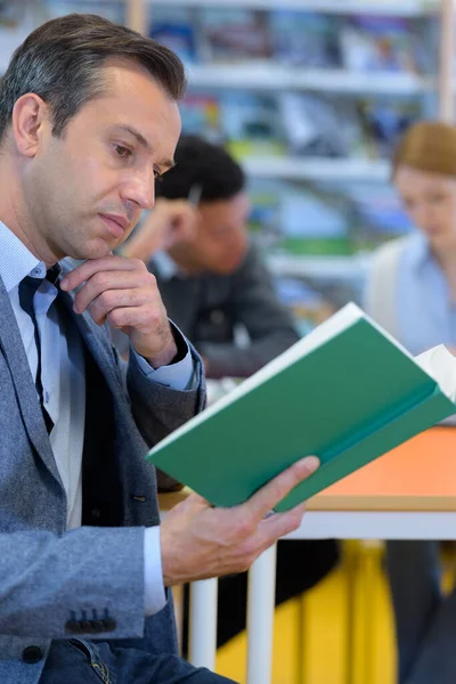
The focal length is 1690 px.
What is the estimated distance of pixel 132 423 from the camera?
7.06ft

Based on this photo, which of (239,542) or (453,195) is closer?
(239,542)

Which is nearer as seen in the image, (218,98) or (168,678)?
(168,678)

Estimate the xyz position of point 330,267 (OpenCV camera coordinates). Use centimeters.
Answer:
(43, -32, 715)

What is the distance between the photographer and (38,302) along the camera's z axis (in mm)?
2072

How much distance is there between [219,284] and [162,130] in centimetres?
315

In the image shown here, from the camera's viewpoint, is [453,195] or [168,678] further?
[453,195]

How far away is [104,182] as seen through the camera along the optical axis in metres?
2.00

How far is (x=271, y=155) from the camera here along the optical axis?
7191 millimetres

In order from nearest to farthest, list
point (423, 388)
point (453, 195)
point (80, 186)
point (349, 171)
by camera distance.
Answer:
point (423, 388), point (80, 186), point (453, 195), point (349, 171)

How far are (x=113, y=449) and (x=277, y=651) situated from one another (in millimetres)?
2974

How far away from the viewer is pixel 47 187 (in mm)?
1999

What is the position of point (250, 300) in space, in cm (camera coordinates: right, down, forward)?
(7, -13, 519)

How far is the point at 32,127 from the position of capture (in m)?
2.03

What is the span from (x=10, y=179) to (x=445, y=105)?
207 inches

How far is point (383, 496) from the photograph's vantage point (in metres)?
2.24

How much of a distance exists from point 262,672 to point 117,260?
667 mm

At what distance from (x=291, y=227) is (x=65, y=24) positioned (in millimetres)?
5223

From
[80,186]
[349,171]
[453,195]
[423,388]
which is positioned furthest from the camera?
[349,171]

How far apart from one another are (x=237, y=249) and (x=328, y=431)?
3.56 meters

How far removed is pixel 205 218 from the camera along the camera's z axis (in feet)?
16.4

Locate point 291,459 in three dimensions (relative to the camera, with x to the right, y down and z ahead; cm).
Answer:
(6, 11, 162)

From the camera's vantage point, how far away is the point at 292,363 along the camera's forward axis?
146 cm
